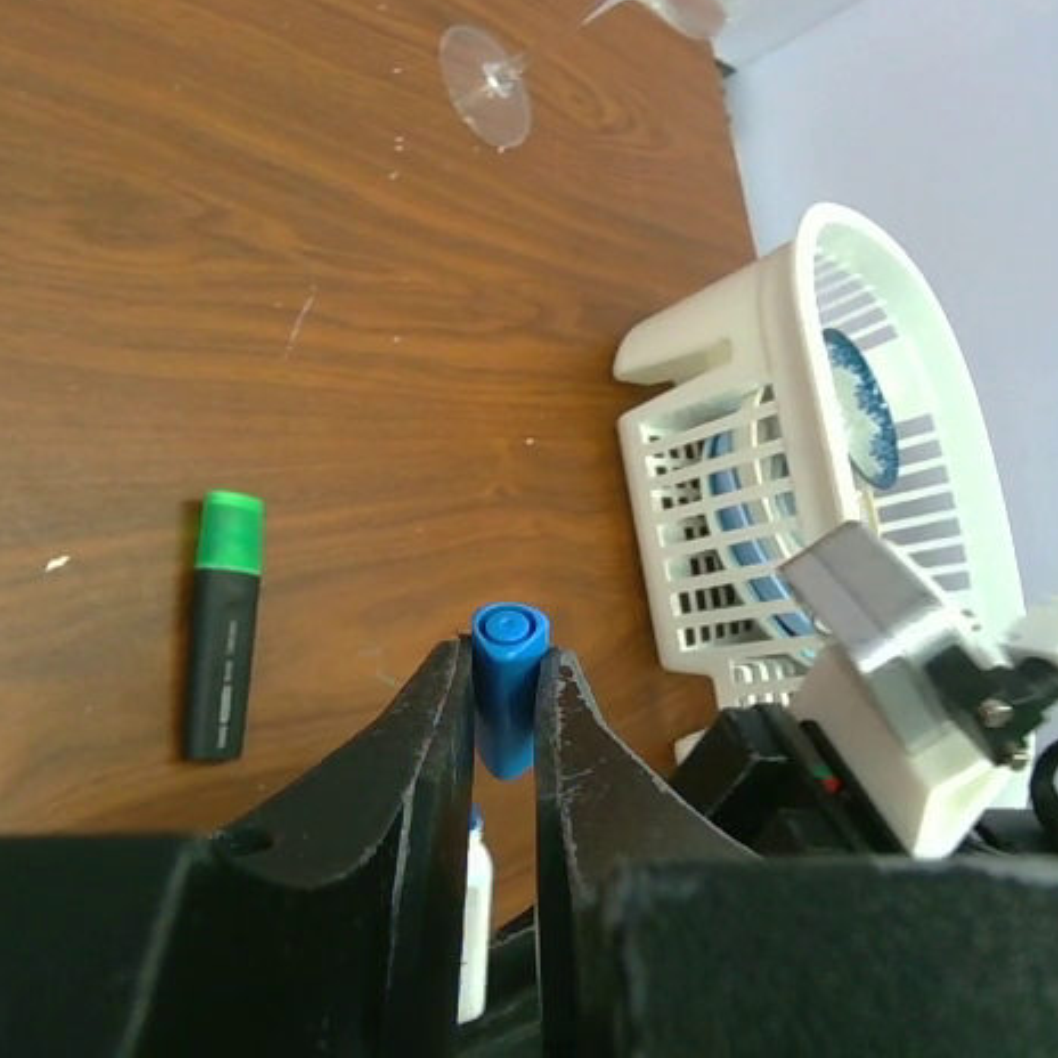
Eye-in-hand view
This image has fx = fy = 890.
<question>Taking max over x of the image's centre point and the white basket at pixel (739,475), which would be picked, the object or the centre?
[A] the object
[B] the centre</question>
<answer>[A] the object</answer>
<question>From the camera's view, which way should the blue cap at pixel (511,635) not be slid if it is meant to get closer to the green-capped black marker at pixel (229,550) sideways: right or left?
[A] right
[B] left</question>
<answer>[A] right</answer>
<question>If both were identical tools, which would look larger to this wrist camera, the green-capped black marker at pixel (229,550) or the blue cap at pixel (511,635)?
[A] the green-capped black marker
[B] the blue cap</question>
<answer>[B] the blue cap</answer>
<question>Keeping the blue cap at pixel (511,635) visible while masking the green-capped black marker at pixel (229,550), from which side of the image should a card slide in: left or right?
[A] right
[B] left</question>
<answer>[B] left</answer>
